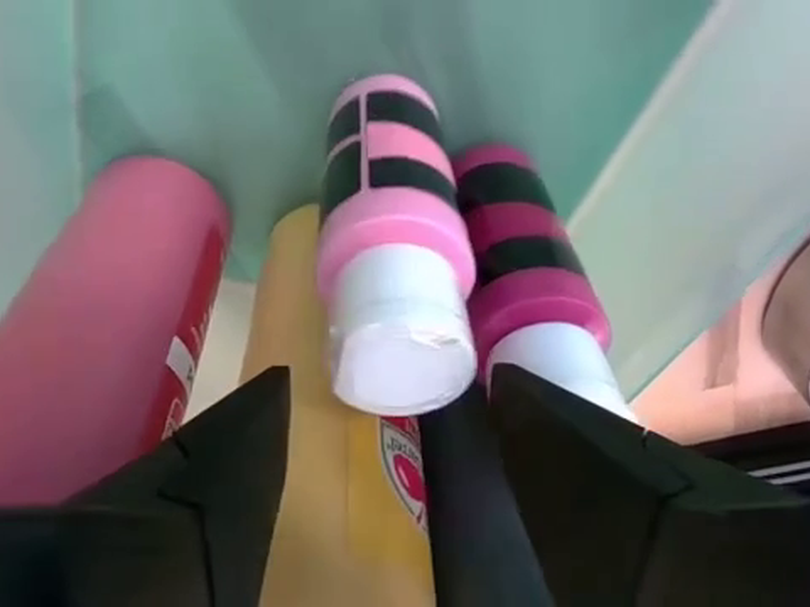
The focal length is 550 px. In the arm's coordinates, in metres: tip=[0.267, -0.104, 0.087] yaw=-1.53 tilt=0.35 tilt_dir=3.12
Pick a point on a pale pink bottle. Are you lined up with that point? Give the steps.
Pale pink bottle: pixel (397, 253)
Where the gripper would land: (404, 395)
Gap right in the image ~ -0.002 m
Gap up in the image ~ 0.022 m
Image right, in the arm's axes = (cos(yaw), sin(yaw)) = (cos(-1.53), sin(-1.53)) = (0.041, -0.999)
Image up, in the arm's axes = (-sin(yaw), cos(yaw)) = (0.999, 0.041)
Move = gap right * image right + gap up * image up = -0.002 * (0.041, -0.999) + 0.022 * (0.999, 0.041) = (0.022, 0.003) m
New position = tip + move = (0.267, -0.104) + (0.022, 0.003) = (0.289, -0.101) m
Distance to move = sqrt(0.022**2 + 0.003**2) = 0.022 m
Lined up (within 0.02 m)? 0.022 >= 0.02, so no
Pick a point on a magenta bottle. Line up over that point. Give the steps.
Magenta bottle: pixel (530, 262)
Where the gripper would land: (404, 395)
Gap right in the image ~ 0.031 m
Gap up in the image ~ 0.008 m
Image right, in the arm's axes = (cos(yaw), sin(yaw)) = (cos(-1.53), sin(-1.53)) = (0.041, -0.999)
Image up, in the arm's axes = (-sin(yaw), cos(yaw)) = (0.999, 0.041)
Move = gap right * image right + gap up * image up = 0.031 * (0.041, -0.999) + 0.008 * (0.999, 0.041) = (0.009, -0.031) m
New position = tip + move = (0.267, -0.104) + (0.009, -0.031) = (0.276, -0.135) m
Distance to move = sqrt(0.009**2 + (-0.031)**2) = 0.032 m
Lined up already (within 0.02 m)? 0.032 >= 0.02, so no
